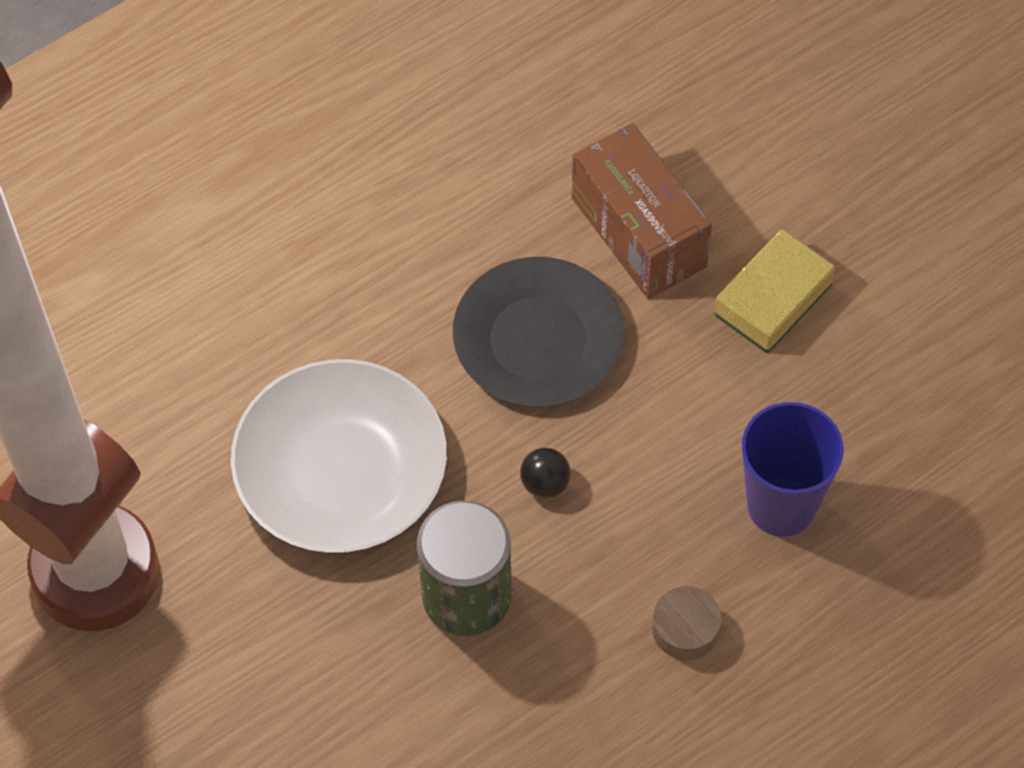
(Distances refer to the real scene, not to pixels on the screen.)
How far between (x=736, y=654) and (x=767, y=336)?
0.28 m

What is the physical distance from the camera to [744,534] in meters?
2.20

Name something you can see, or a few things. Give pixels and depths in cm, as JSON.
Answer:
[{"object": "can", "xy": [465, 567], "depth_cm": 206.5}, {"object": "cylinder", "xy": [686, 623], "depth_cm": 213.4}]

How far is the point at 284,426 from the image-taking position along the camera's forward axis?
223.7 cm

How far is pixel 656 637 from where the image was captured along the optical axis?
2.14 m

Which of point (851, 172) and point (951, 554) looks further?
point (851, 172)

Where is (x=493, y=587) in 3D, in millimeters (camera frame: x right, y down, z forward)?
(-15, 161, 2084)

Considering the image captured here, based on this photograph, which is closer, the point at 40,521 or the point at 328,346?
the point at 40,521

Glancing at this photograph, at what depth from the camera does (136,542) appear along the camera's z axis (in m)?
2.16

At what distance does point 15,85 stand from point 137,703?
0.62 m

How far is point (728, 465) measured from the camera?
222.7cm

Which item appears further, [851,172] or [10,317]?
[851,172]

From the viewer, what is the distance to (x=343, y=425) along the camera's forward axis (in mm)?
2244

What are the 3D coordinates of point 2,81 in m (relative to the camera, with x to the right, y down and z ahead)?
(-0.306, -0.182, 1.582)

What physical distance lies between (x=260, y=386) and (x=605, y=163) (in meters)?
0.36

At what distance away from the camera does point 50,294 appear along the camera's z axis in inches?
91.00

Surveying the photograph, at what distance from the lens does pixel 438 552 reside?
207.1 centimetres

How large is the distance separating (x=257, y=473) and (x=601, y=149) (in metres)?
0.41
